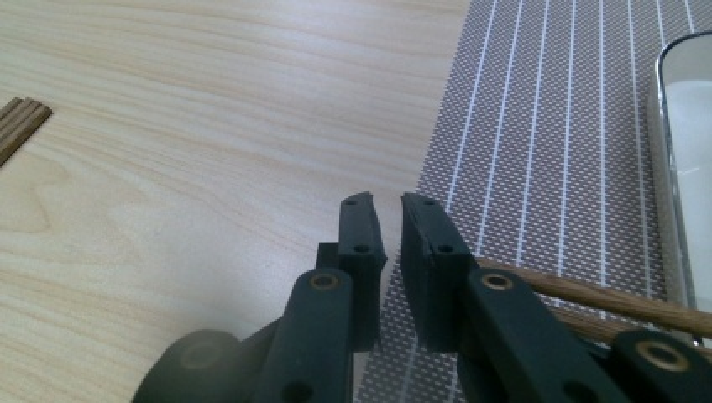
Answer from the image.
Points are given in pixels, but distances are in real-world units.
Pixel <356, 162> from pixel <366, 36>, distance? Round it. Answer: 3 in
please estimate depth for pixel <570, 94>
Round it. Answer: 6 in
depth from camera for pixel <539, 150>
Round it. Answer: 5 in
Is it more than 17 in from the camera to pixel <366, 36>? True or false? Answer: false
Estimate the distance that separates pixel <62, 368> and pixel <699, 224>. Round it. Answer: 8 in
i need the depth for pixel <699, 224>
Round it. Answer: 5 in
